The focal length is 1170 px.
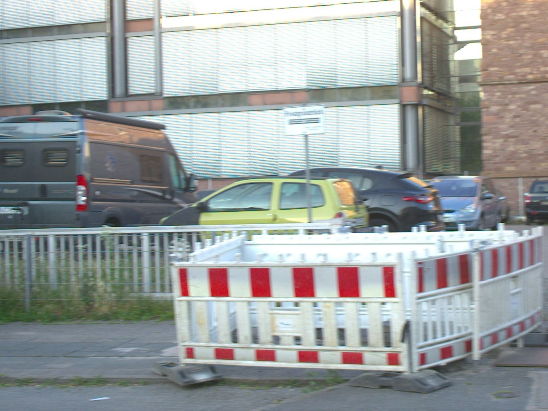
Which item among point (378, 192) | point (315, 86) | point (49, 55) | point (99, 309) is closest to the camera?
point (99, 309)

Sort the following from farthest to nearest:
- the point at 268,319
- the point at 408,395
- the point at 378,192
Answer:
the point at 378,192, the point at 268,319, the point at 408,395

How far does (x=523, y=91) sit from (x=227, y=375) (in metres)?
41.2

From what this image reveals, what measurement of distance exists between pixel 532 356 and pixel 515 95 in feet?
131

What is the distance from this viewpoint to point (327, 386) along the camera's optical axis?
995 centimetres

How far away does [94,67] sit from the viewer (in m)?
56.0

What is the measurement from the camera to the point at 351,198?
18151mm

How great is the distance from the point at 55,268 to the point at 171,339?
3802 mm

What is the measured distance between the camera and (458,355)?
9920 mm

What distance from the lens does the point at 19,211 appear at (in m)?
19.9

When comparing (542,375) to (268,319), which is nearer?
(542,375)

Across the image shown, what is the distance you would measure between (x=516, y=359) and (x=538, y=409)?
1.93 metres

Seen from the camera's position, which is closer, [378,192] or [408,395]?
[408,395]

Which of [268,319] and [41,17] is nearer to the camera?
[268,319]

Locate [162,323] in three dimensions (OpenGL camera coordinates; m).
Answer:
(-1.37, -1.44, -14.43)

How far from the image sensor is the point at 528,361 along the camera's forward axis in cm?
1072

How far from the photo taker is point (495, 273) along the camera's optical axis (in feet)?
33.3

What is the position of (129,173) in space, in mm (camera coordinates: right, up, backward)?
(-2510, 549, -20455)

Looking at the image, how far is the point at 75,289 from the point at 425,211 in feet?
23.5

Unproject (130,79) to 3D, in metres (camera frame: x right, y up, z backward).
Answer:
(-6.80, 5.95, -55.76)

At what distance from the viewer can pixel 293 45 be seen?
52578mm

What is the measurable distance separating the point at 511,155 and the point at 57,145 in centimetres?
3311

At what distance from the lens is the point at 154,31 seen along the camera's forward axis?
5579cm
